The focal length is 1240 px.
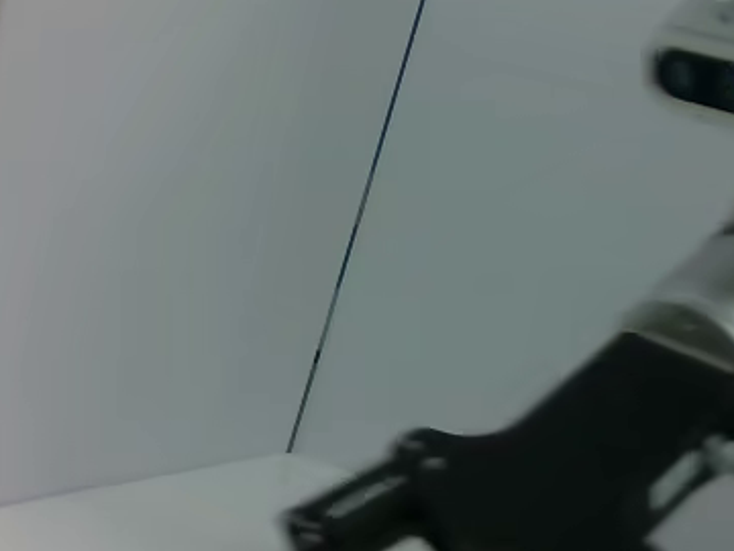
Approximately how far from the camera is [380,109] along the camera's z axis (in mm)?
858

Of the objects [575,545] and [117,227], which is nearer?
[575,545]

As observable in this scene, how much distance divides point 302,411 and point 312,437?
0.020 meters

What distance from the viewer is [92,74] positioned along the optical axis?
23.16 inches

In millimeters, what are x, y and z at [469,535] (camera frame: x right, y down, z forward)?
(28, 72, 340)

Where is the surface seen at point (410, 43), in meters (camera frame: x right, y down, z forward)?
(0.030, -0.159, 0.863)

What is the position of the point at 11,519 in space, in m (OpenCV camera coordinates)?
(-0.173, 0.119, 0.600)

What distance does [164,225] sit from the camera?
67.2 cm

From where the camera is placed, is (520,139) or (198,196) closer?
(198,196)

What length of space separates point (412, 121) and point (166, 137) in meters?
0.254

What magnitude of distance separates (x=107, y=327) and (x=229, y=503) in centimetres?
13.8

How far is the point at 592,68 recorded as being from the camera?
32.59 inches

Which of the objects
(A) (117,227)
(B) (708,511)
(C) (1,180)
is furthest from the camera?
(B) (708,511)

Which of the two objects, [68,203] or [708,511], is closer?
[68,203]

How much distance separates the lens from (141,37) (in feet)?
2.012

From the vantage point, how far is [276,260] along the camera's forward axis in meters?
0.790

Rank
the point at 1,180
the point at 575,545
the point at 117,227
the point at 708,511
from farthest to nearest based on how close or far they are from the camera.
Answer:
the point at 708,511
the point at 117,227
the point at 1,180
the point at 575,545

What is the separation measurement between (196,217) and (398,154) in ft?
0.696

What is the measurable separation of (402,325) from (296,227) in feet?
0.384

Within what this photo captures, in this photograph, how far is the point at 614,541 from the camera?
33.0 cm

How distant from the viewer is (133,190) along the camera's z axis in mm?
640

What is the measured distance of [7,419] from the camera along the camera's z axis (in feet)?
1.980

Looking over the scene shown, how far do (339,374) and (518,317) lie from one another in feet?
0.443
